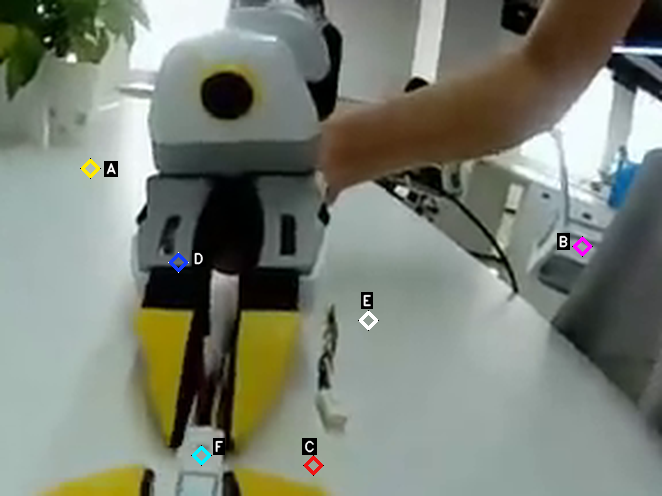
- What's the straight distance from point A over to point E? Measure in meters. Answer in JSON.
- {"estimate_m": 0.359}
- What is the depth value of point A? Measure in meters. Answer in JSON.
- {"estimate_m": 0.470}
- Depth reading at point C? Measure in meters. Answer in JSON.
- {"estimate_m": 0.156}
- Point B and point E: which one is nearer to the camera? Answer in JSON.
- {"estimate": "point E"}
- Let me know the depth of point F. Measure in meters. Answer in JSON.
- {"estimate_m": 0.123}
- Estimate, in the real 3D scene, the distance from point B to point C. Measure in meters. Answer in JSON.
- {"estimate_m": 2.022}
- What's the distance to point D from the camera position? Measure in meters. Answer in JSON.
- {"estimate_m": 0.185}
